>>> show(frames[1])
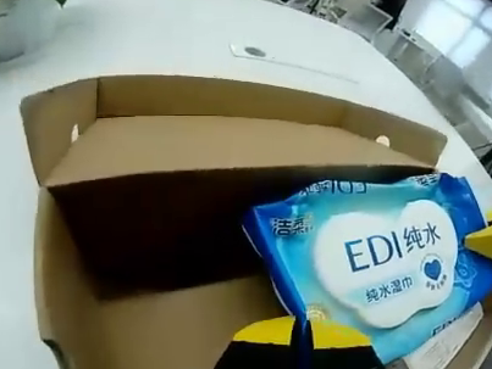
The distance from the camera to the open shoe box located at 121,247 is 0.13 metres.
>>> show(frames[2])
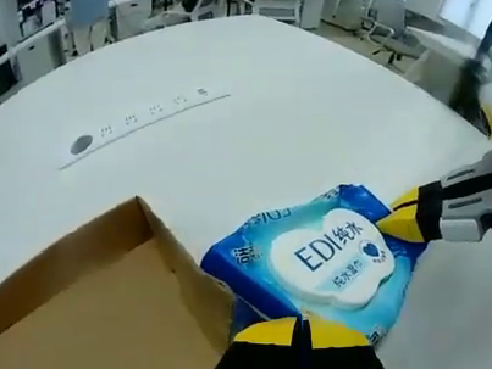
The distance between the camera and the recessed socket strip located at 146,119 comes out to 0.36 metres.
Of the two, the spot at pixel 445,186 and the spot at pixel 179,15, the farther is the spot at pixel 179,15.
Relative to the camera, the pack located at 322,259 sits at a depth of 0.15 metres.
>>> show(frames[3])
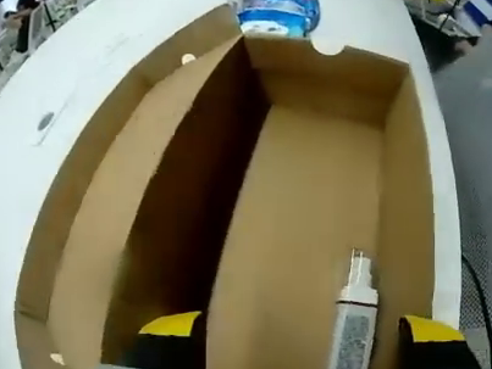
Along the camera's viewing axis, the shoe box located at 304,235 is 0.20 metres out.
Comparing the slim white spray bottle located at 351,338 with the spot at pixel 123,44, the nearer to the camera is the slim white spray bottle located at 351,338.
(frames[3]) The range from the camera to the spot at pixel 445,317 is 0.15 metres.
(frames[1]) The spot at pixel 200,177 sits 0.12 metres from the camera.
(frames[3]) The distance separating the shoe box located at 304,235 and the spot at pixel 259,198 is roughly 0.05 metres.
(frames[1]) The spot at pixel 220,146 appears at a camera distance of 0.15 metres.
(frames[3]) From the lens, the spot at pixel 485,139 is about 0.21 metres away.
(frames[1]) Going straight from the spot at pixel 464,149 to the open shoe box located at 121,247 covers 0.83 metres.
